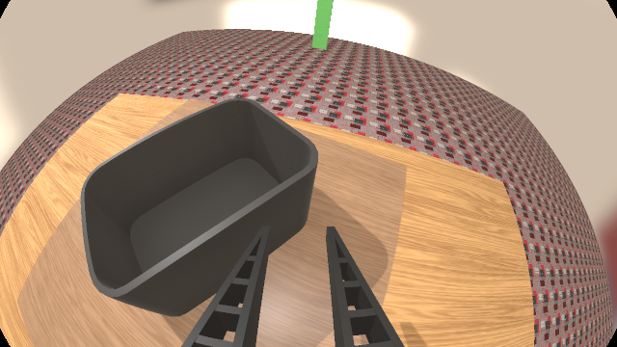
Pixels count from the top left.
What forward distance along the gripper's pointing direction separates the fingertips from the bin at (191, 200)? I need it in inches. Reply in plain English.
Along the gripper's pointing direction, the bin at (191, 200) lies ahead of the fingertips by 2.9 inches.

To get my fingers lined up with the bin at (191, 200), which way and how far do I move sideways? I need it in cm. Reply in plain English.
The side offset from the fingertips to the bin at (191, 200) works out to 9.7 centimeters left.

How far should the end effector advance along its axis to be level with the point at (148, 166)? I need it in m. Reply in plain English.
The fingertips would draw even with the point at (148, 166) after a forward move of 0.055 meters.

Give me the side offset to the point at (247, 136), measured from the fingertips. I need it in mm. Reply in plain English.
Measured sideways from the fingers, the position of the point at (247, 136) is 50 millimeters left.

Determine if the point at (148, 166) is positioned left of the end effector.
Yep.

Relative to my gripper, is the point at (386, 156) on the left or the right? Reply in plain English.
The lateral correction needed for the point at (386, 156) is to the right.

